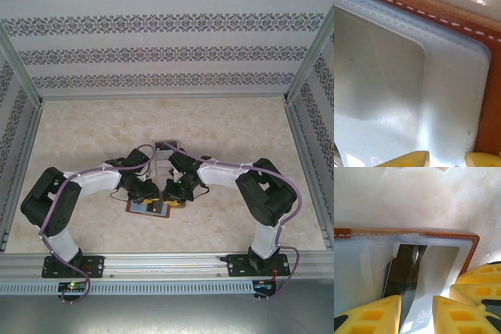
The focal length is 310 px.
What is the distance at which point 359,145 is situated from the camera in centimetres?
12.2

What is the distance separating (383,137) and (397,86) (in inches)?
1.07

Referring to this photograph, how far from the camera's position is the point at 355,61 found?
93 millimetres

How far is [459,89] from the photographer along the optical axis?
0.08 metres

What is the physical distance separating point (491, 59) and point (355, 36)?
4.0 centimetres

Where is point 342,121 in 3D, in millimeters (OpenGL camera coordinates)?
(-26, -13, -117)

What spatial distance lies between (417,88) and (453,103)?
0.01 metres

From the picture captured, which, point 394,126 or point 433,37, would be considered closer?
point 433,37

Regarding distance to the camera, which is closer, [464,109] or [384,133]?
[464,109]

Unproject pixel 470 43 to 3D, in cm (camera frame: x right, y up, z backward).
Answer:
(1.2, 0.9, -6.8)

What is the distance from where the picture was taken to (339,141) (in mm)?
128

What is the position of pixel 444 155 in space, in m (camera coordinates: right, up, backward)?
(0.008, -0.021, -0.096)

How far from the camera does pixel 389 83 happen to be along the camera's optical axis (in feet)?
0.30

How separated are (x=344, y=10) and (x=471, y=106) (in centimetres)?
4.2

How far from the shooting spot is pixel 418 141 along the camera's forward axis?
99mm

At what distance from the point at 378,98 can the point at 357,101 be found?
1.1 centimetres

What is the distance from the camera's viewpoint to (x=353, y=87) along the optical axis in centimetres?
10.1

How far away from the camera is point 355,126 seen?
0.376ft

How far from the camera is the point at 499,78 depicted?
0.229 feet

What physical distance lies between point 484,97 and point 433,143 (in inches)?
1.06
